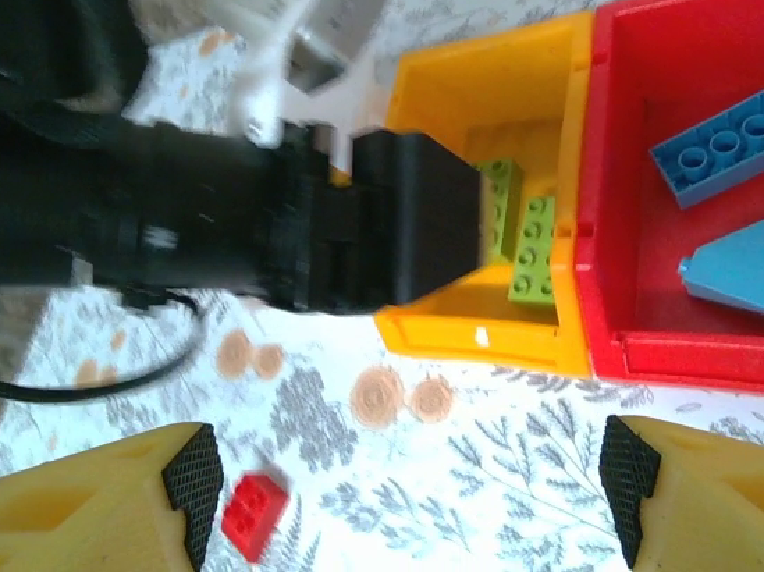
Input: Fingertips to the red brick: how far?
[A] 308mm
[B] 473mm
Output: A
